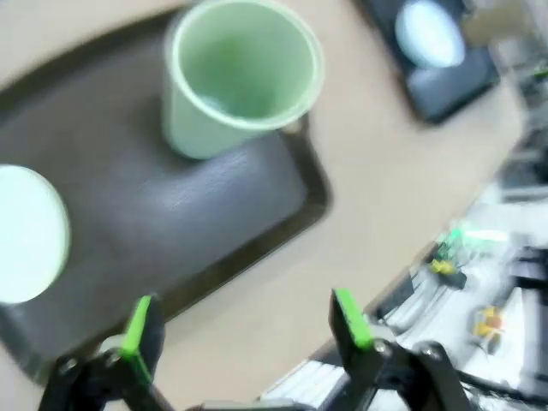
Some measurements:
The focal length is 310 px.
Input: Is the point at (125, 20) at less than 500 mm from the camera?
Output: Yes.
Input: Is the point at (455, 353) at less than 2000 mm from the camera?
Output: Yes.
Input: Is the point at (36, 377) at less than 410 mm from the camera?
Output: Yes.
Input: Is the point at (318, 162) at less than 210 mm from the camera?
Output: No.
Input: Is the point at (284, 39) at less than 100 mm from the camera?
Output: No.
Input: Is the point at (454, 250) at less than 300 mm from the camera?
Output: No.
